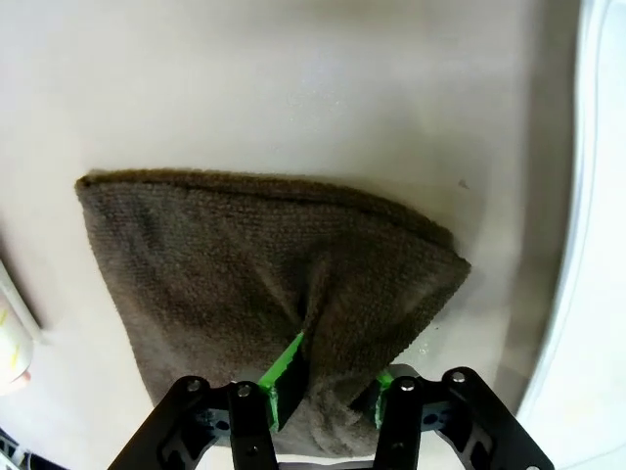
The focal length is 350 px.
Of the two, the spot at pixel (547, 440) and the spot at pixel (114, 157), the farther is the spot at pixel (547, 440).
Comparing the spot at pixel (578, 359) with the spot at pixel (362, 141), the object at greater depth is the spot at pixel (578, 359).
Between the spot at pixel (69, 280) and the spot at pixel (250, 150), the one that lies farther from the camera is the spot at pixel (69, 280).
A string stretched from the spot at pixel (250, 150) to the spot at pixel (69, 280) would measure 12.7 cm.
